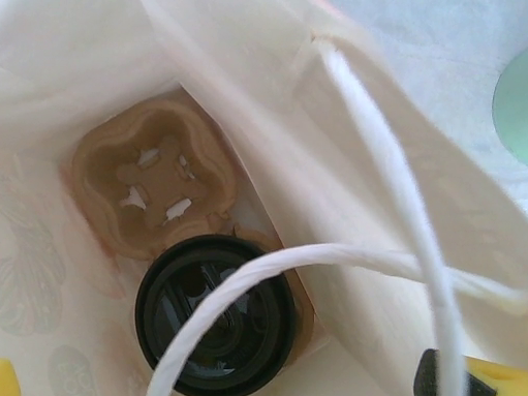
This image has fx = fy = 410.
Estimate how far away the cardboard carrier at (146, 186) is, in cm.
29.1
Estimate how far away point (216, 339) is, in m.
0.219
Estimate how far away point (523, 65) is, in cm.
30.6
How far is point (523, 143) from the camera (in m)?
0.302
